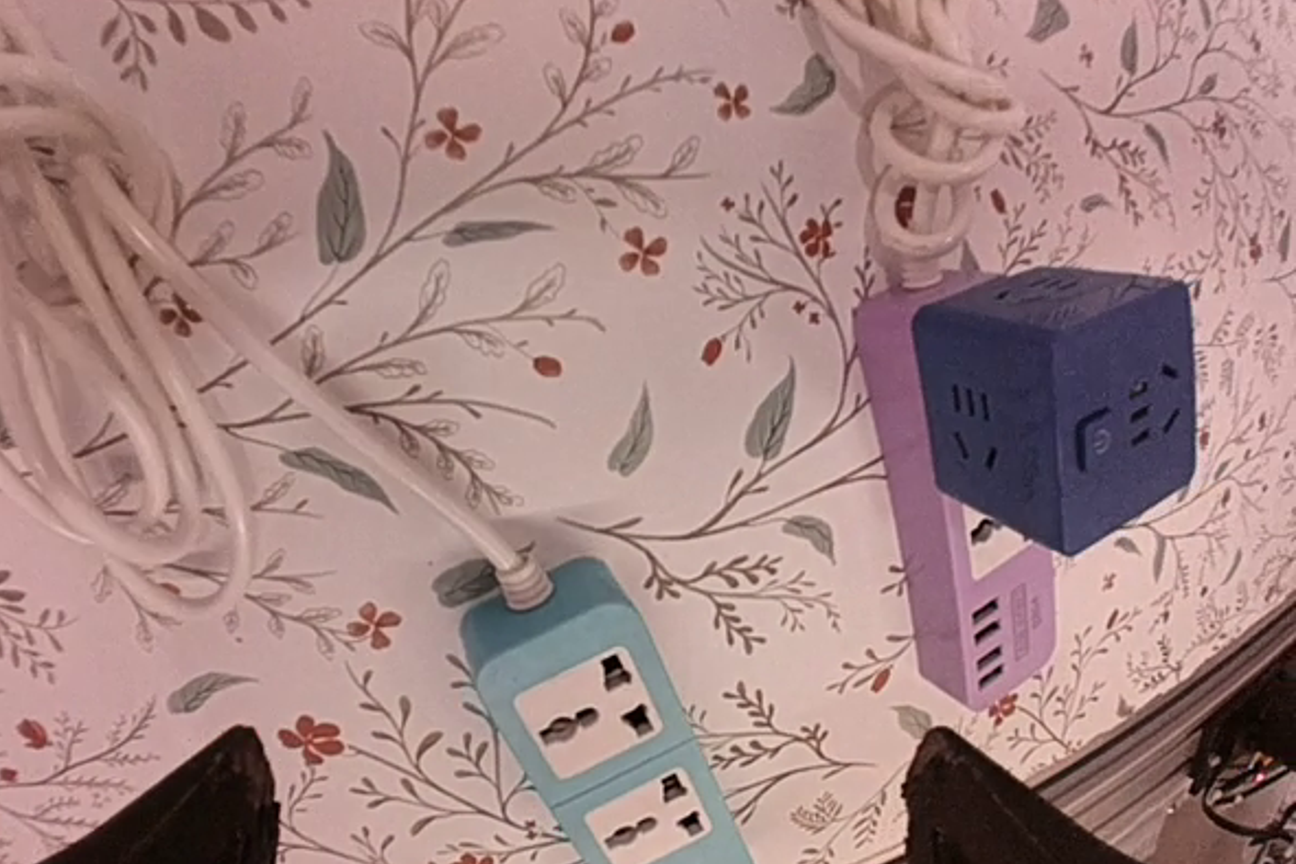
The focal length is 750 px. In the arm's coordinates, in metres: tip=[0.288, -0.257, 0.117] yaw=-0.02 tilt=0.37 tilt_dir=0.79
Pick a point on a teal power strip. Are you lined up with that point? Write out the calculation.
Teal power strip: pixel (577, 689)
Going straight down, the gripper lands at: (479, 520)
Gap right in the picture ≈ 0.021 m
Gap up in the picture ≈ -0.043 m
Picture right, in the arm's axes = (cos(yaw), sin(yaw)) = (cos(-0.02), sin(-0.02)) = (1.000, -0.020)
Picture up, in the arm's axes = (-sin(yaw), cos(yaw)) = (0.020, 1.000)
Move = gap right * picture right + gap up * picture up = 0.021 * (1.000, -0.020) + (-0.043) * (0.020, 1.000) = (0.020, -0.043) m
Goal = tip + move = (0.288, -0.257) + (0.020, -0.043) = (0.308, -0.300) m
Length of the move = sqrt(0.020^2 + (-0.043)^2) = 0.047 m
Lined up (within 0.02 m)? 0.047 >= 0.02, so no
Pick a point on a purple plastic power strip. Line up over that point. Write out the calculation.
Purple plastic power strip: pixel (985, 634)
Going straight down, the gripper lands at: (479, 520)
Gap right in the picture ≈ 0.169 m
Gap up in the picture ≈ -0.053 m
Picture right, in the arm's axes = (cos(yaw), sin(yaw)) = (cos(-0.02), sin(-0.02)) = (1.000, -0.020)
Picture up, in the arm's axes = (-sin(yaw), cos(yaw)) = (0.020, 1.000)
Move = gap right * picture right + gap up * picture up = 0.169 * (1.000, -0.020) + (-0.053) * (0.020, 1.000) = (0.168, -0.056) m
Goal = tip + move = (0.288, -0.257) + (0.168, -0.056) = (0.456, -0.313) m
Length of the move = sqrt(0.168^2 + (-0.056)^2) = 0.177 m
Lined up before moving (within 0.02 m)? 0.177 >= 0.02, so no
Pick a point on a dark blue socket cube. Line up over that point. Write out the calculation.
Dark blue socket cube: pixel (1055, 367)
Going straight down, the gripper lands at: (479, 520)
Gap right in the picture ≈ 0.116 m
Gap up in the picture ≈ 0.050 m
Picture right, in the arm's axes = (cos(yaw), sin(yaw)) = (cos(-0.02), sin(-0.02)) = (1.000, -0.020)
Picture up, in the arm's axes = (-sin(yaw), cos(yaw)) = (0.020, 1.000)
Move = gap right * picture right + gap up * picture up = 0.116 * (1.000, -0.020) + 0.050 * (0.020, 1.000) = (0.117, 0.048) m
Goal = tip + move = (0.288, -0.257) + (0.117, 0.048) = (0.405, -0.209) m
Length of the move = sqrt(0.117^2 + 0.048^2) = 0.126 m
Lined up before moving (within 0.02 m)? 0.126 >= 0.02, so no
